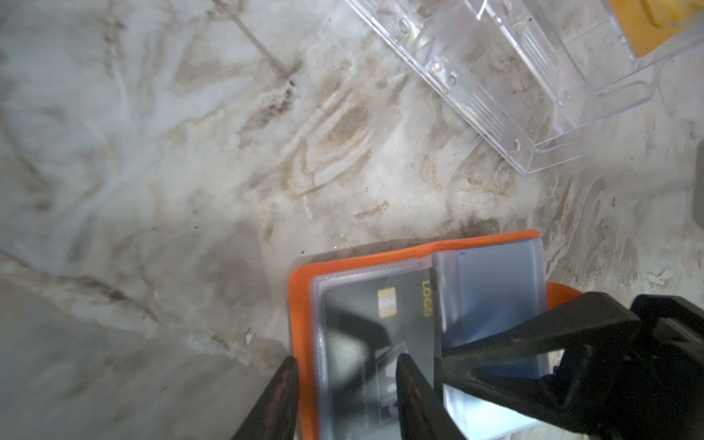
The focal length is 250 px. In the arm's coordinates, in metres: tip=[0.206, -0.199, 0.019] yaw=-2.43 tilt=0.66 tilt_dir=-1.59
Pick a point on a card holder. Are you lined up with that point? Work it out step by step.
Card holder: pixel (301, 304)
Spot straight below the gripper: (341, 369)
Gap right in the picture ≈ -0.015 m
Gap up in the picture ≈ 0.024 m
Picture right, in the arm's axes = (cos(yaw), sin(yaw)) = (cos(-2.43), sin(-2.43)) = (-0.757, -0.653)
Picture up, in the arm's axes = (-sin(yaw), cos(yaw)) = (0.653, -0.757)
Move = gap right × picture right + gap up × picture up = -0.015 × (-0.757, -0.653) + 0.024 × (0.653, -0.757) = (0.027, -0.008) m
New position = tip + move = (0.206, -0.199) + (0.027, -0.008) = (0.233, -0.207) m
Length of the move = √(0.027² + (-0.008)²) = 0.028 m
Lined up (within 0.02 m)? 0.028 ≥ 0.02, so no
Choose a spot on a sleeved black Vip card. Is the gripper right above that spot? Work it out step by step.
Sleeved black Vip card: pixel (358, 312)
Spot straight below the gripper: (341, 369)
Gap right in the picture ≈ 0.007 m
Gap up in the picture ≈ 0.020 m
Picture right, in the arm's axes = (cos(yaw), sin(yaw)) = (cos(-2.43), sin(-2.43)) = (-0.757, -0.653)
Picture up, in the arm's axes = (-sin(yaw), cos(yaw)) = (0.653, -0.757)
Move = gap right × picture right + gap up × picture up = 0.007 × (-0.757, -0.653) + 0.020 × (0.653, -0.757) = (0.008, -0.020) m
New position = tip + move = (0.206, -0.199) + (0.008, -0.020) = (0.214, -0.219) m
Length of the move = √(0.008² + (-0.020)²) = 0.022 m
Lined up (within 0.02 m)? 0.022 ≥ 0.02, so no
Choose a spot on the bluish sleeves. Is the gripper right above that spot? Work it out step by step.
Bluish sleeves: pixel (495, 290)
Spot straight below the gripper: (341, 369)
Gap right in the picture ≈ 0.086 m
Gap up in the picture ≈ 0.022 m
Picture right, in the arm's axes = (cos(yaw), sin(yaw)) = (cos(-2.43), sin(-2.43)) = (-0.757, -0.653)
Picture up, in the arm's axes = (-sin(yaw), cos(yaw)) = (0.653, -0.757)
Move = gap right × picture right + gap up × picture up = 0.086 × (-0.757, -0.653) + 0.022 × (0.653, -0.757) = (-0.051, -0.073) m
New position = tip + move = (0.206, -0.199) + (-0.051, -0.073) = (0.155, -0.272) m
Length of the move = √((-0.051)² + (-0.073)²) = 0.089 m
Lined up (within 0.02 m)? 0.089 ≥ 0.02, so no
